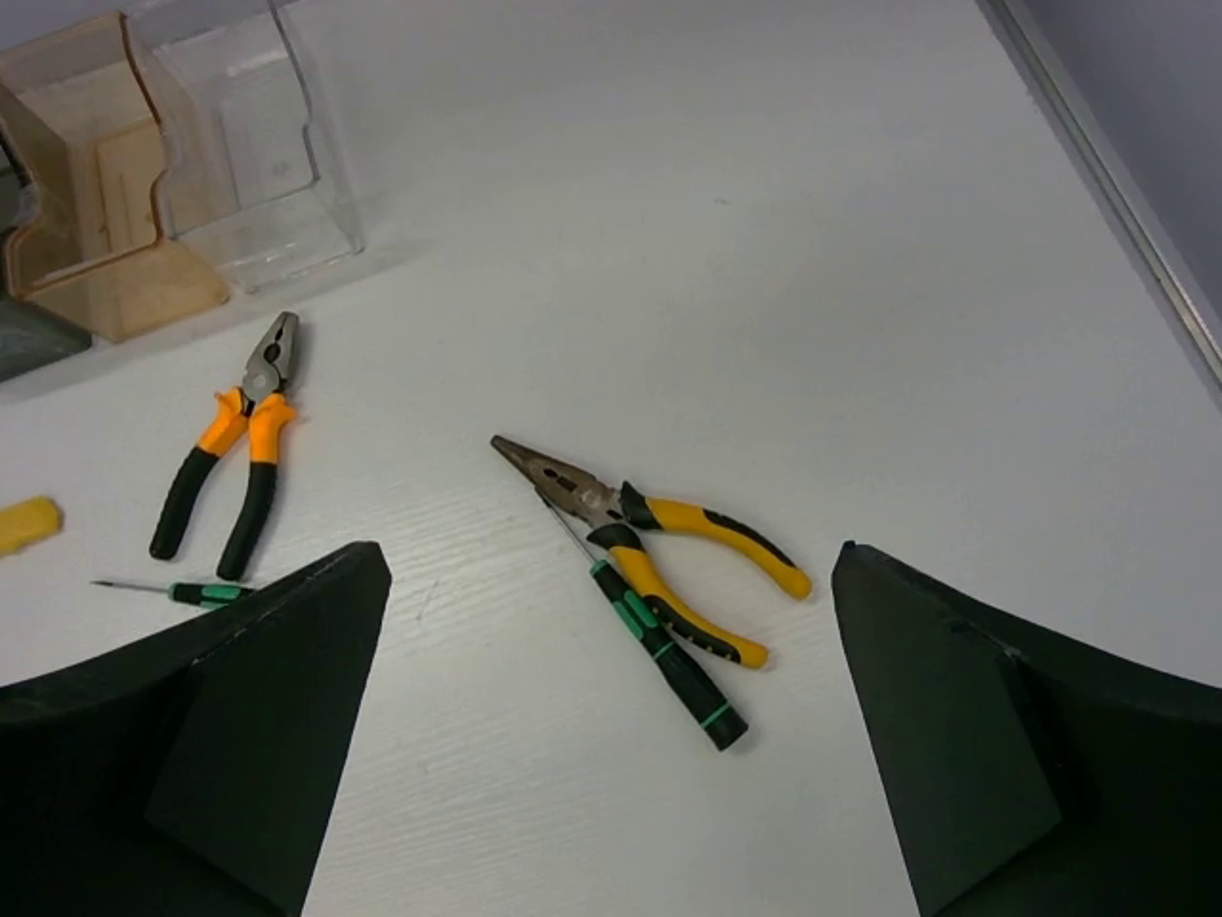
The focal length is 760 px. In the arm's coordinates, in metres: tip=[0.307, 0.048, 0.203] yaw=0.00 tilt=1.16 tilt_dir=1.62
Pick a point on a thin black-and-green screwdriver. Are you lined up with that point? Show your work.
Thin black-and-green screwdriver: pixel (684, 677)
Going straight down, the gripper lands at: (661, 630)
Offset right in the picture ≈ 0.009 m
Offset up in the picture ≈ -0.020 m
Picture right, in the arm's axes = (cos(yaw), sin(yaw)) = (cos(0.00), sin(0.00)) = (1.000, 0.000)
Picture up, in the arm's axes = (-sin(yaw), cos(yaw)) = (0.000, 1.000)
Move = offset right * picture right + offset up * picture up = 0.009 * (1.000, 0.000) + (-0.020) * (0.000, 1.000) = (0.009, -0.020) m
Goal = tip + move = (0.307, 0.048) + (0.009, -0.020) = (0.316, 0.028) m
Length of the move = sqrt(0.009^2 + (-0.020)^2) = 0.022 m
Lined up (within 0.02 m)? 0.022 >= 0.02, so no
